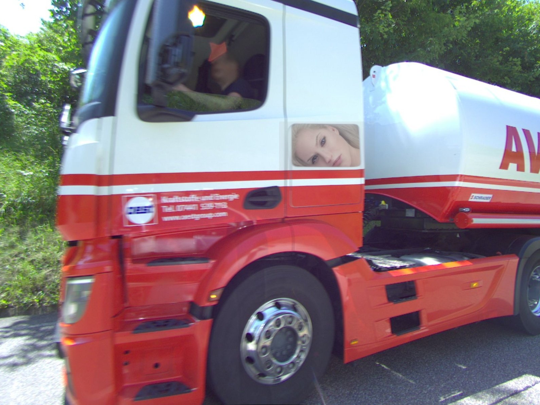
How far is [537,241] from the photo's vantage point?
4.17 m

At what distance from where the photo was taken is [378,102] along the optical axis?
2.92 meters

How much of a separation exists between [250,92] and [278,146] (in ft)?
1.38

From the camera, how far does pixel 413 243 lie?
14.9 ft

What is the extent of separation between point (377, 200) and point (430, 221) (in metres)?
2.46

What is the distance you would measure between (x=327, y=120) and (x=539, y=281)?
3628 millimetres

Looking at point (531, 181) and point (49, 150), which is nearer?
point (531, 181)

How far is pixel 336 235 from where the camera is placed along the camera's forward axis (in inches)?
102

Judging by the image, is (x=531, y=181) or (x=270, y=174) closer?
(x=270, y=174)

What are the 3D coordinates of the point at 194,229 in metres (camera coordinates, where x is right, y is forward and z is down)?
(-0.51, 2.24, 0.17)

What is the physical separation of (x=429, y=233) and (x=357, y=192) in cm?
327

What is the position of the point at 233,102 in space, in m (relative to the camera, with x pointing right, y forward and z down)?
(-0.26, 2.36, -0.68)

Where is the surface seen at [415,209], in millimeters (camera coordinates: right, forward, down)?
(2118, 4851, 94)

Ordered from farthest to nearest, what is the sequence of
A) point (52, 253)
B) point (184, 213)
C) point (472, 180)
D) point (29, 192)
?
point (29, 192)
point (52, 253)
point (472, 180)
point (184, 213)

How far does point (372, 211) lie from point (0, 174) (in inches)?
269

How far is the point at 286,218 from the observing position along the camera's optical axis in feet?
8.20

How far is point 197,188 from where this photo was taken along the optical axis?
2234 mm

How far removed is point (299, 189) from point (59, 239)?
4.97m

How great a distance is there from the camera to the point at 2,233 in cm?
538

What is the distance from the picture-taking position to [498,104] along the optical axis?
397cm

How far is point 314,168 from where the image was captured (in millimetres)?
2619

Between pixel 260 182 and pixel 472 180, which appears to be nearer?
pixel 260 182

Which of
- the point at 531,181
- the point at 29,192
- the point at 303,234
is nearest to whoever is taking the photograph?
the point at 303,234
